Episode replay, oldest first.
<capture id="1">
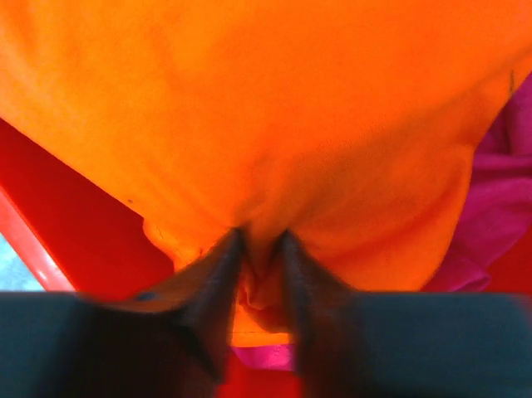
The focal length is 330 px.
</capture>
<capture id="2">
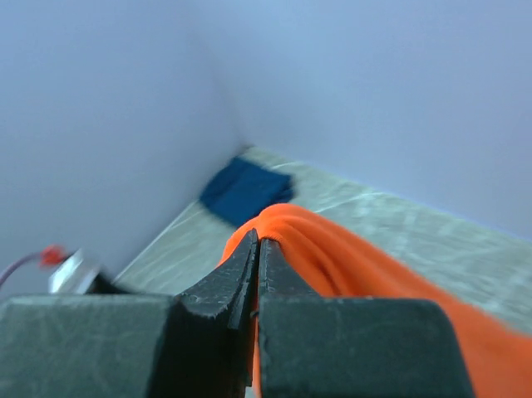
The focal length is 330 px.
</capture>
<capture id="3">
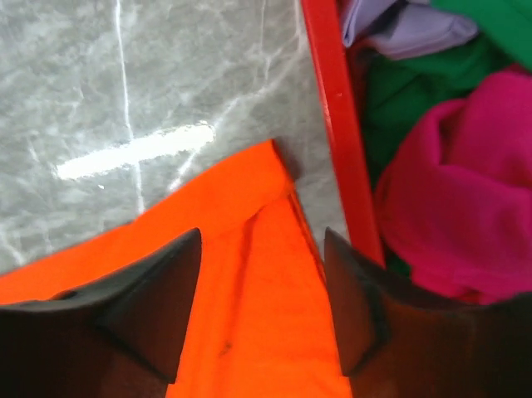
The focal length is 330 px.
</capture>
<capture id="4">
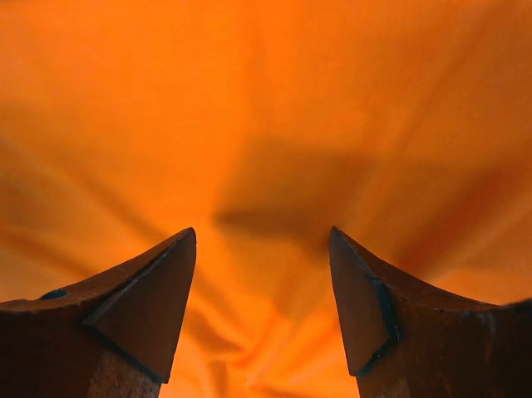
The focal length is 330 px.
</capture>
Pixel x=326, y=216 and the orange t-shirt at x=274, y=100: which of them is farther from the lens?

pixel x=326, y=216

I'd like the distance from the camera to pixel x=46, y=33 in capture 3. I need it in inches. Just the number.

8.4

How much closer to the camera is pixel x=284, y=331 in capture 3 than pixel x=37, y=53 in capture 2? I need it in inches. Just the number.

13.9

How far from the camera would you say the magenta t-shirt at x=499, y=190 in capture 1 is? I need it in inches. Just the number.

6.8

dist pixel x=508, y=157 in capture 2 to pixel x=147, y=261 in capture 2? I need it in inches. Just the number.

32.3

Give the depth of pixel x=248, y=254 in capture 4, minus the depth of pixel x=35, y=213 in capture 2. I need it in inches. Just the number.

-20.7

